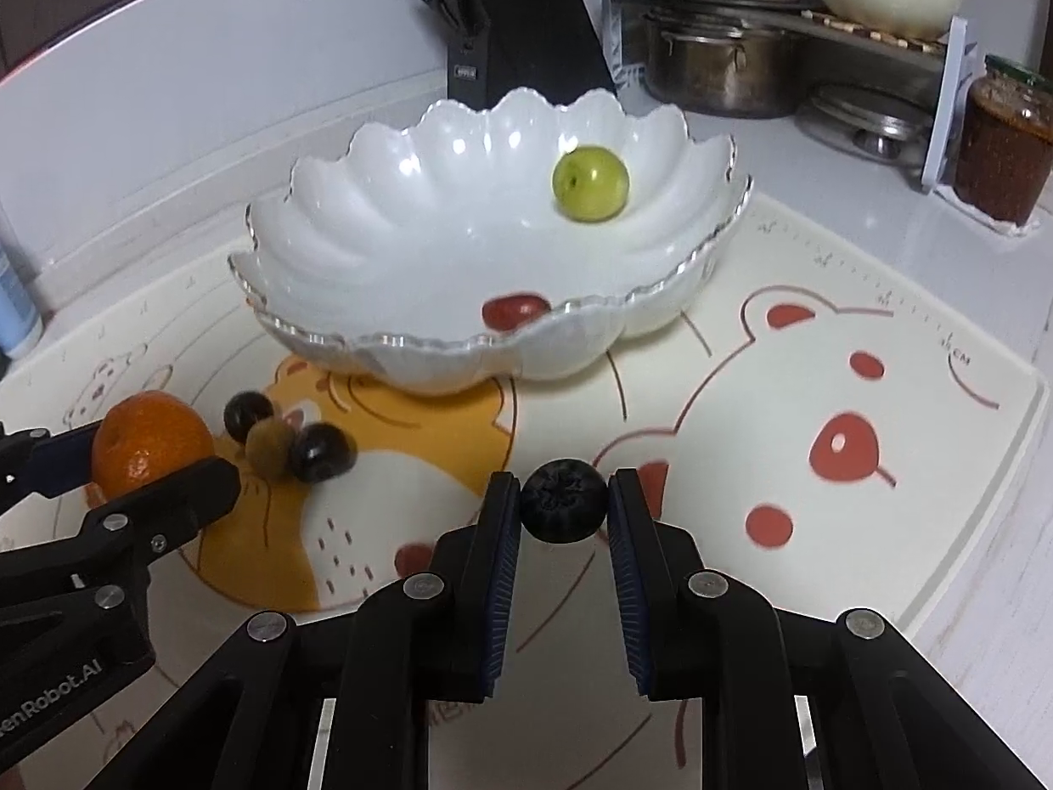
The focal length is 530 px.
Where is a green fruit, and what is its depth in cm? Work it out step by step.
Pixel: (589, 179)
Edges: (590, 145), (590, 222)
Size in pixels = 222 - 145 = 77 px
Physical size ~ 4.9 cm
Distance = focal length * physical size / size in pixels = 530 * 4.9 / 77 = 33.7 cm
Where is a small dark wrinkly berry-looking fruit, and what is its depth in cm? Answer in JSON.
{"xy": [561, 505], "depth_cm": 11.5}
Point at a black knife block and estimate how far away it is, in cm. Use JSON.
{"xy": [537, 37], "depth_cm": 43.5}
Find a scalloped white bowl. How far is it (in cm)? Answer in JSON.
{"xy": [373, 268], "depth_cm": 31.3}
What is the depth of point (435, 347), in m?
0.17
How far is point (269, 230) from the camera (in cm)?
26.9
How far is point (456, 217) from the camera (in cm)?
35.5
